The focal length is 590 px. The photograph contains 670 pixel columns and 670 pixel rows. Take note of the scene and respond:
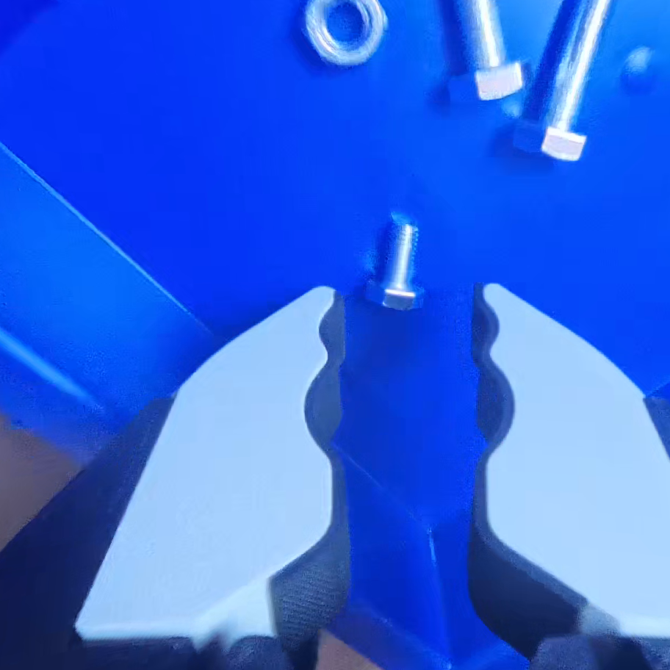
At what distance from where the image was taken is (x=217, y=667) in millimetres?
67

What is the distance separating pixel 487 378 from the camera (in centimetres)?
10.0

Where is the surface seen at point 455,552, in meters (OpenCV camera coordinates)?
(0.043, 0.075, 0.200)

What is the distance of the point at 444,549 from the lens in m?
0.203

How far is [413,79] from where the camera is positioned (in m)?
0.140

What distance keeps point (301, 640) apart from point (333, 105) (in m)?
0.115

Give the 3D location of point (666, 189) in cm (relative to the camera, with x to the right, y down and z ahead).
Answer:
(9.2, -4.0, 15.3)

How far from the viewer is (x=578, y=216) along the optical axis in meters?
0.157

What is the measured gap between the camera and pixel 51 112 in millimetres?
145

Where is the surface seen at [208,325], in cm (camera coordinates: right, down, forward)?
(-3.4, -0.3, 17.2)

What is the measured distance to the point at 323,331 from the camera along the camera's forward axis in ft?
0.374

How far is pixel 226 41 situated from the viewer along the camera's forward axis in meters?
0.137

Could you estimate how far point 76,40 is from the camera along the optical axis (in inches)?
5.42
